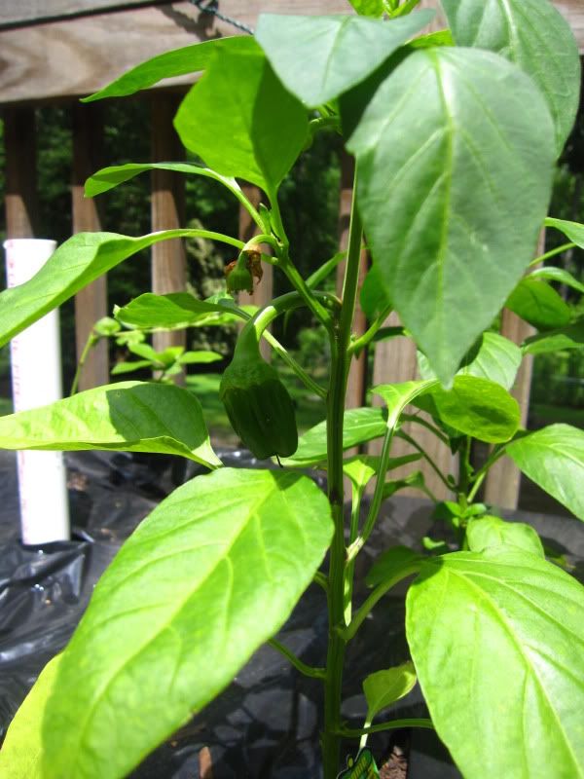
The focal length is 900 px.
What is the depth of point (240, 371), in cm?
31.7
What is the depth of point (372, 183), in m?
0.243
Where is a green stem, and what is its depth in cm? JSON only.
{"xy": [293, 269], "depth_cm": 31.7}
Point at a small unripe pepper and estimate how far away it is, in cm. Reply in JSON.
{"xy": [258, 403], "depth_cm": 32.2}
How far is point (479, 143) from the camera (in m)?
0.245
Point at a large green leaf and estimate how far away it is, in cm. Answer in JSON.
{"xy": [452, 191], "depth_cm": 24.4}
